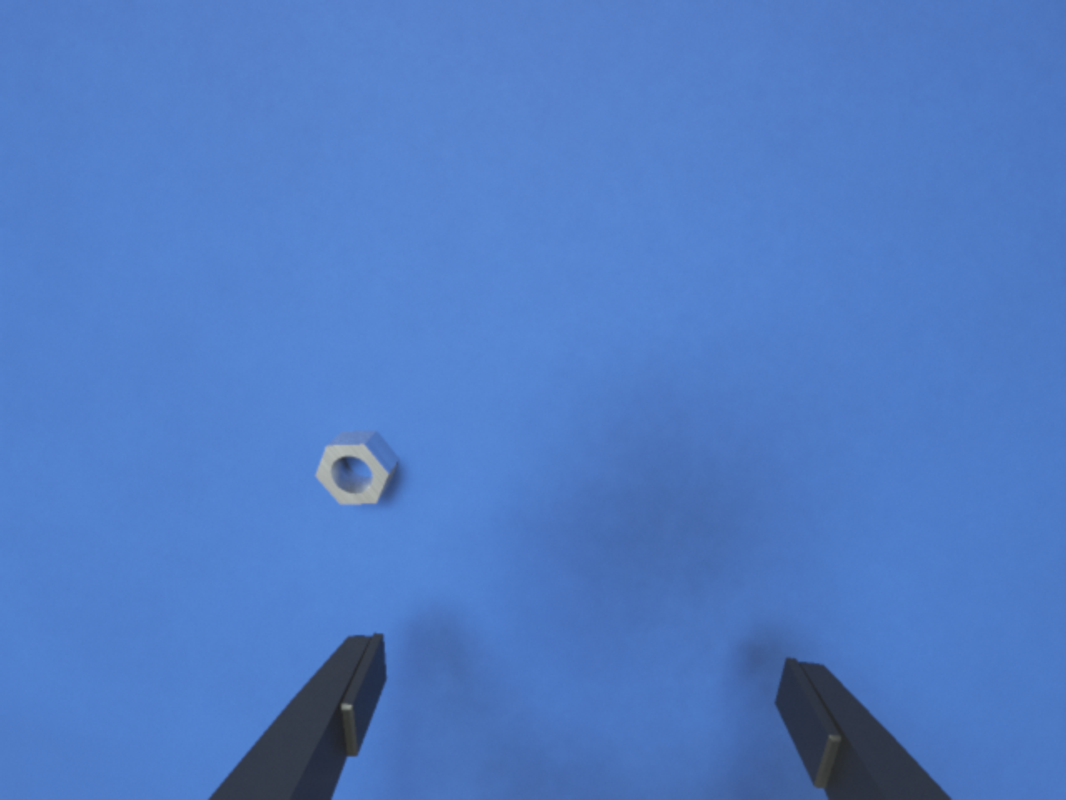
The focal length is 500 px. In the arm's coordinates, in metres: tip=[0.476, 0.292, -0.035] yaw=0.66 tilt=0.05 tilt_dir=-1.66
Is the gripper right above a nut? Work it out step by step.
Nut: pixel (350, 480)
Spot straight below the gripper: (579, 575)
Gap right in the image ~ -0.060 m
Gap up in the image ~ 0.027 m
Image right, in the arm's axes = (cos(yaw), sin(yaw)) = (cos(0.66), sin(0.66)) = (0.790, 0.613)
Image up, in the arm's axes = (-sin(yaw), cos(yaw)) = (-0.613, 0.790)
Move = gap right * image right + gap up * image up = -0.060 * (0.790, 0.613) + 0.027 * (-0.613, 0.790) = (-0.064, -0.015) m
Target = tip + move = (0.476, 0.292) + (-0.064, -0.015) = (0.412, 0.277) m
Distance to move = sqrt((-0.064)**2 + (-0.015)**2) = 0.066 m
Lined up (within 0.02 m)? 0.066 >= 0.02, so no
